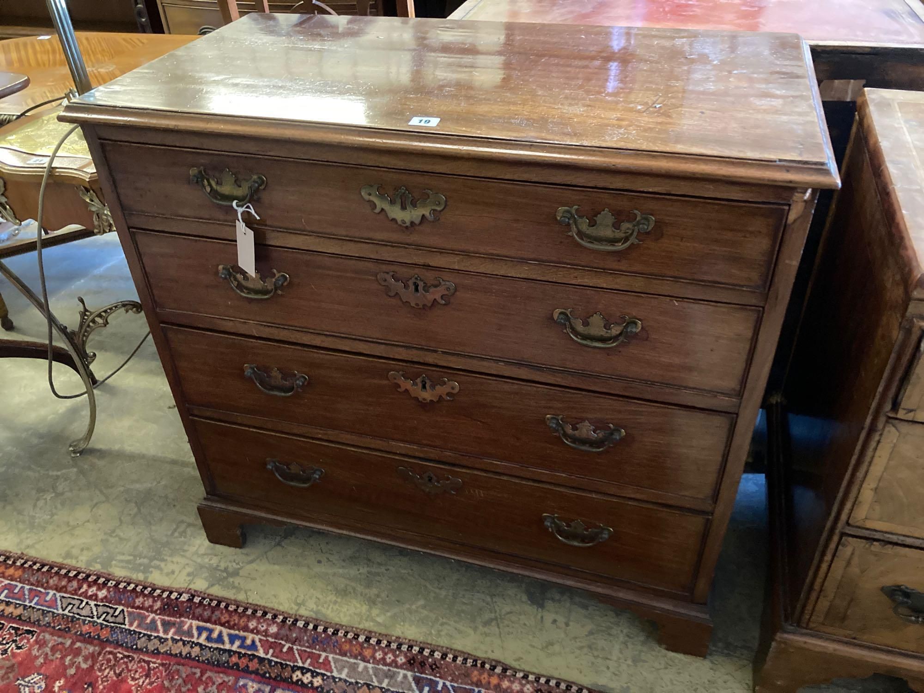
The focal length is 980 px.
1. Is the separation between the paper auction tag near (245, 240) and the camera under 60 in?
yes
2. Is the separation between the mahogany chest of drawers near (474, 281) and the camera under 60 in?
yes
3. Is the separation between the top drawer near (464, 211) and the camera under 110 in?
yes
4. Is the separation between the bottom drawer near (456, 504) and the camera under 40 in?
no
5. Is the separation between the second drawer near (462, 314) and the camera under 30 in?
no
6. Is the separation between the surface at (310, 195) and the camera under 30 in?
no
